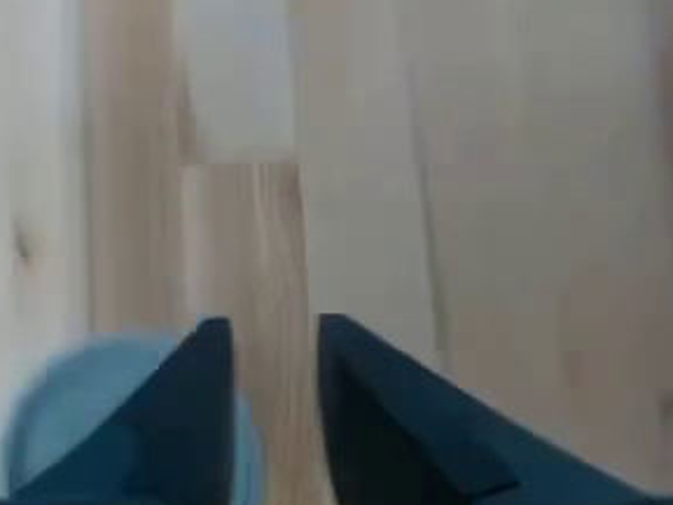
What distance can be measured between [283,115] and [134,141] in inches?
2.24

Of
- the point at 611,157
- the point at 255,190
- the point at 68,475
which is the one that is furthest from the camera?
the point at 611,157

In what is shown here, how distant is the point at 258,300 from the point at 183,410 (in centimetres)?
19.7

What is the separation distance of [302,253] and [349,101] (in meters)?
0.061

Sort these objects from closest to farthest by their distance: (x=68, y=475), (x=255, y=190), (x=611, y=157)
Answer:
(x=68, y=475) < (x=255, y=190) < (x=611, y=157)

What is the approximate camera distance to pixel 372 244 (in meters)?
0.281

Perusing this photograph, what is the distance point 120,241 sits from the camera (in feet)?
0.876

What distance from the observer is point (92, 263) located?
0.264 metres

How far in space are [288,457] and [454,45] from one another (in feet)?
0.541

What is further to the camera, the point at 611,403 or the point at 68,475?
the point at 611,403

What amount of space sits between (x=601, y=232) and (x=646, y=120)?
0.048 metres

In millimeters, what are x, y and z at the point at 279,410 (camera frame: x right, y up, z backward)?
(-21, -55, -266)

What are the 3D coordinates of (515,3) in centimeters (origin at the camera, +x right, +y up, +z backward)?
(6.8, 9.7, -30.5)

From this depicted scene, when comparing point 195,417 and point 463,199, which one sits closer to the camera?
point 195,417

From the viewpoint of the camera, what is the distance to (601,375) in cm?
28.5

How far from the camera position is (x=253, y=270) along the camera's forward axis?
27.3 centimetres

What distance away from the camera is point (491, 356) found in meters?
0.281

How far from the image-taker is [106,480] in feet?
0.197

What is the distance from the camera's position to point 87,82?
275 mm

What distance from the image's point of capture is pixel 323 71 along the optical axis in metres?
0.289

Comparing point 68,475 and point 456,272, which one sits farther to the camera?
point 456,272

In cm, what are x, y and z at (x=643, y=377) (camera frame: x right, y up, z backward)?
(10.5, -4.3, -28.7)

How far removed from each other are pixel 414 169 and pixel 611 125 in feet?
0.250
